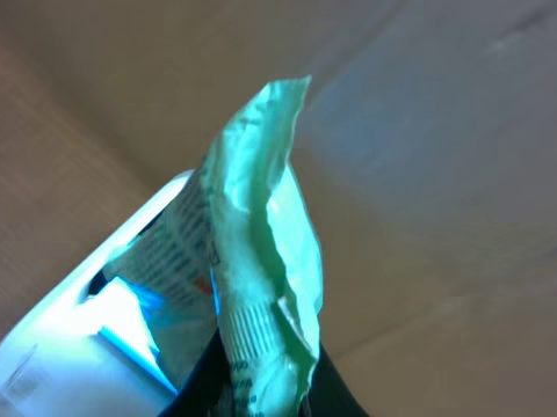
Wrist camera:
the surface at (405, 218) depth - 21.6cm.
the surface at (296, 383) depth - 7.3cm.
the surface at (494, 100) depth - 17.4cm.
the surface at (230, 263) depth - 7.2cm.
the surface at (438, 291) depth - 22.5cm.
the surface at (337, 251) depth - 24.5cm.
